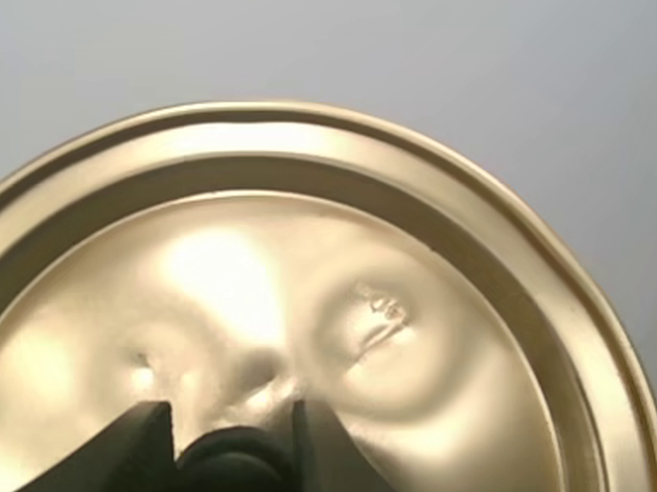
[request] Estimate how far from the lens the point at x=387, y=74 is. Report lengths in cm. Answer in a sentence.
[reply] The camera is separated from the point at x=387, y=74 by 48.4 cm.
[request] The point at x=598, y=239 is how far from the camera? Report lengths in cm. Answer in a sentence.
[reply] Along the camera's viewing axis, the point at x=598, y=239 is 48.0 cm out.
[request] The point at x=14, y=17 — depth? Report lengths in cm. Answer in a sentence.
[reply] The point at x=14, y=17 lies at roughly 46.4 cm from the camera.
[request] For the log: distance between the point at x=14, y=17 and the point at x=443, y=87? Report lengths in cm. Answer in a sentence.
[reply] As the crow flies, the point at x=14, y=17 to the point at x=443, y=87 is 31.0 cm.
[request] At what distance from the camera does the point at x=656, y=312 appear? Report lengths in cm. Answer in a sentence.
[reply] The z-distance from the camera to the point at x=656, y=312 is 48.1 cm.
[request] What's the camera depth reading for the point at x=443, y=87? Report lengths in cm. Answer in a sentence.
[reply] The photo places the point at x=443, y=87 at a depth of 48.4 cm.
